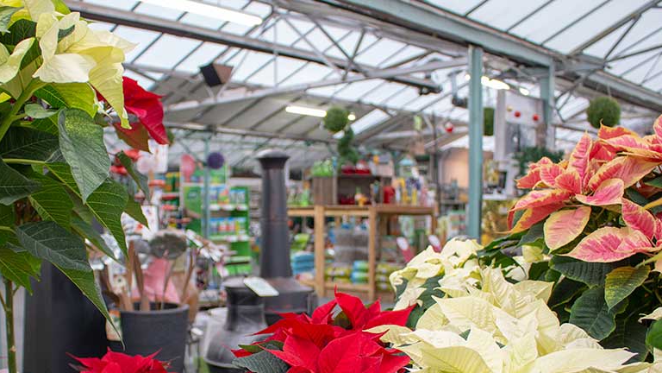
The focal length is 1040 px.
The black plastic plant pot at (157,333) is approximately 0.7 ft in width.
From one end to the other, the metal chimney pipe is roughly 1.9 ft.
